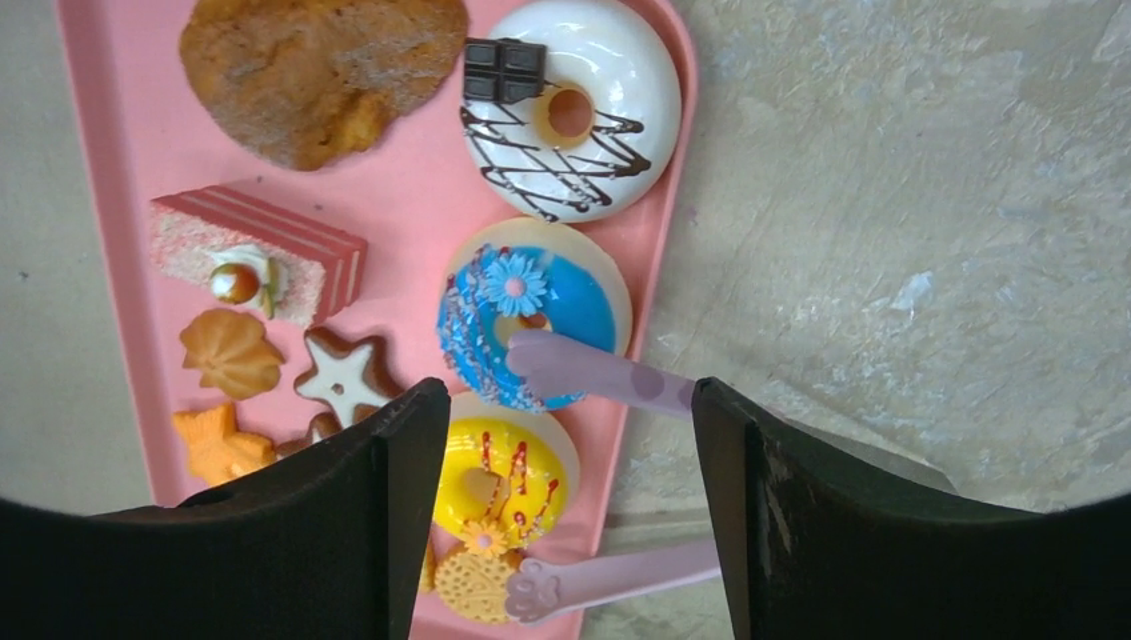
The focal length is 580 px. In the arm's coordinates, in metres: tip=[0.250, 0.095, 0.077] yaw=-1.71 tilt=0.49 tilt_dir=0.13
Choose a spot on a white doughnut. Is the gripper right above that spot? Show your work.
White doughnut: at (567, 179)
Going straight down, the gripper lands at: (589, 326)
Offset right in the picture ≈ -0.008 m
Offset up in the picture ≈ 0.046 m
Picture right, in the arm's axes = (cos(yaw), sin(yaw)) = (cos(-1.71), sin(-1.71)) = (-0.139, -0.990)
Picture up, in the arm's axes = (-sin(yaw), cos(yaw)) = (0.990, -0.139)
Move = offset right × picture right + offset up × picture up = -0.008 × (-0.139, -0.990) + 0.046 × (0.990, -0.139) = (0.047, 0.002) m
Target = tip + move = (0.250, 0.095) + (0.047, 0.002) = (0.297, 0.097) m
Distance to move = √(0.047² + 0.002²) = 0.047 m
Lined up (within 0.02 m)? 0.047 ≥ 0.02, so no
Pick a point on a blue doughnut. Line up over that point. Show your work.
Blue doughnut: at (563, 294)
Going straight down, the gripper lands at: (589, 326)
Offset right in the picture ≈ -0.008 m
Offset up in the picture ≈ 0.011 m
Picture right, in the arm's axes = (cos(yaw), sin(yaw)) = (cos(-1.71), sin(-1.71)) = (-0.139, -0.990)
Picture up, in the arm's axes = (-sin(yaw), cos(yaw)) = (0.990, -0.139)
Move = offset right × picture right + offset up × picture up = -0.008 × (-0.139, -0.990) + 0.011 × (0.990, -0.139) = (0.012, 0.006) m
Target = tip + move = (0.250, 0.095) + (0.012, 0.006) = (0.262, 0.101) m
Distance to move = √(0.012² + 0.006²) = 0.013 m
Lined up to begin with (within 0.02 m)? 0.013 < 0.02, so yes
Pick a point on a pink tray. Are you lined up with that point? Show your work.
Pink tray: at (159, 150)
Going straight down, the gripper lands at: (589, 326)
Offset right in the picture ≈ -0.173 m
Offset up in the picture ≈ 0.048 m
Picture right, in the arm's axes = (cos(yaw), sin(yaw)) = (cos(-1.71), sin(-1.71)) = (-0.139, -0.990)
Picture up, in the arm's axes = (-sin(yaw), cos(yaw)) = (0.990, -0.139)
Move = offset right × picture right + offset up × picture up = -0.173 × (-0.139, -0.990) + 0.048 × (0.990, -0.139) = (0.072, 0.165) m
Target = tip + move = (0.250, 0.095) + (0.072, 0.165) = (0.322, 0.260) m
Distance to move = √(0.072² + 0.165²) = 0.180 m
Lined up (within 0.02 m)? 0.180 ≥ 0.02, so no
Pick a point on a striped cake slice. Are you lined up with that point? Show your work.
Striped cake slice: at (210, 219)
Going straight down, the gripper lands at: (589, 326)
Offset right in the picture ≈ -0.130 m
Offset up in the picture ≈ 0.030 m
Picture right, in the arm's axes = (cos(yaw), sin(yaw)) = (cos(-1.71), sin(-1.71)) = (-0.139, -0.990)
Picture up, in the arm's axes = (-sin(yaw), cos(yaw)) = (0.990, -0.139)
Move = offset right × picture right + offset up × picture up = -0.130 × (-0.139, -0.990) + 0.030 × (0.990, -0.139) = (0.048, 0.125) m
Target = tip + move = (0.250, 0.095) + (0.048, 0.125) = (0.298, 0.220) m
Distance to move = √(0.048² + 0.125²) = 0.134 m
Lined up (within 0.02 m)? 0.134 ≥ 0.02, so no
